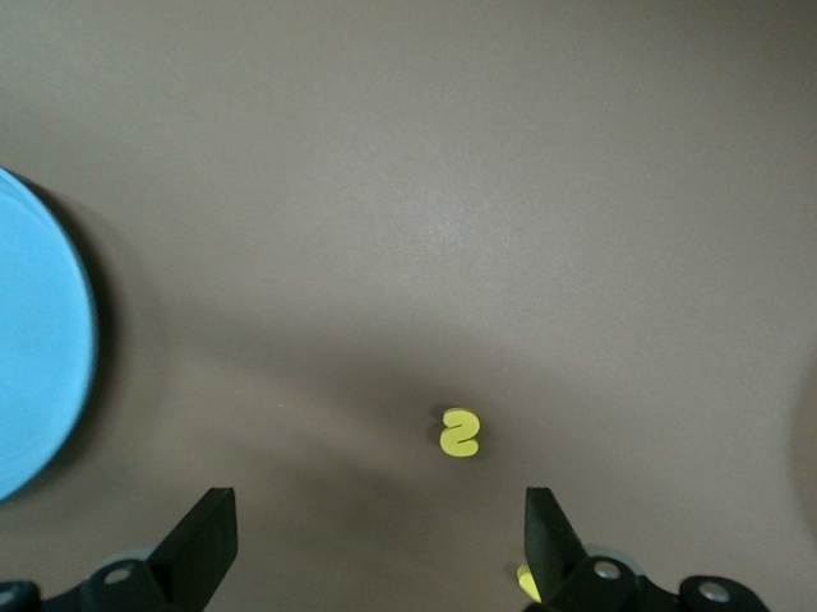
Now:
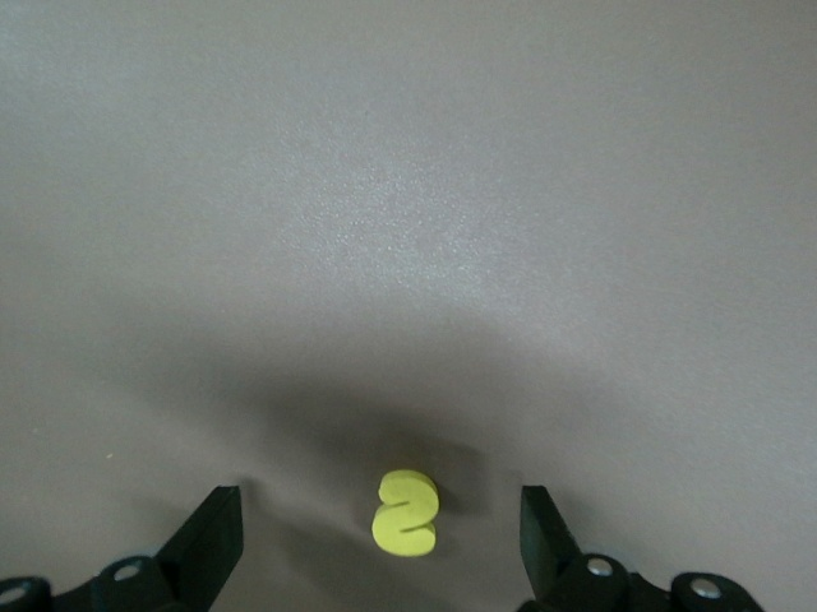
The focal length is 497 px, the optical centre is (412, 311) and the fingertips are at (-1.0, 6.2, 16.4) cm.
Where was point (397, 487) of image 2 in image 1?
[454, 416]
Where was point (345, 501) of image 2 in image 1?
[421, 427]
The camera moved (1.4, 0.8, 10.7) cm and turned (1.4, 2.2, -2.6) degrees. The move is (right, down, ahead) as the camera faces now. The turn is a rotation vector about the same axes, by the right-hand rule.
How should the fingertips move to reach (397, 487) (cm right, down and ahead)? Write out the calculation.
In image 1: (454, 416)
Lens distortion: small
Corrected for the turn = (454, 416) rotated by (-1.4, -2.2, 2.6) degrees = (430, 430)
Parallax in y = 430 - 487 = -57 px
Pixels from centre = 430 - 311 = 119 px
Depth = (focal length × move down - pixels from centre × move ahead) / parallax = (497 × 0.8 - 119 × 10.7) / (-57) = (397.6 - 1273.3) / (-57) = -875.7 / (-57) = 15.4 cm
Right of the camera = (x - centre x) × depth / focal length = (397 - 412) × 15.4 / 497 = -0.5 cm
Down from the camera = (y - centre y) × depth / focal length = (487 - 311) × 15.4 / 497 = 5.5 cm
From the fingertips = (right, down, depth) - fingertips = (-0.5, 5.5, 15.4) - (-1.0, 6.2, 16.4) = (0.5, -0.7, -1.0) cm
Between the fingers? yes
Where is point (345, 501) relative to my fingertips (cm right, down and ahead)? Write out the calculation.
In image 1: (421, 427)
Lens distortion: small
Corrected for the turn = (421, 427) rotated by (-1.4, -2.2, 2.6) degrees = (396, 440)
Parallax in y = 440 - 501 = -61 px
Pixels from centre = 440 - 311 = 129 px
Depth = (focal length × move down - pixels from centre × move ahead) / parallax = (497 × 0.8 - 129 × 10.7) / (-61) = (397.6 - 1380.3) / (-61) = -982.7 / (-61) = 16.1 cm
Right of the camera = (x - centre x) × depth / focal length = (345 - 412) × 16.1 / 497 = -2.2 cm
Down from the camera = (y - centre y) × depth / focal length = (501 - 311) × 16.1 / 497 = 6.2 cm
From the fingertips = (right, down, depth) - fingertips = (-2.2, 6.2, 16.1) - (-1.0, 6.2, 16.4) = (-1.2, 0.0, -0.3) cm
Between the fingers? yes
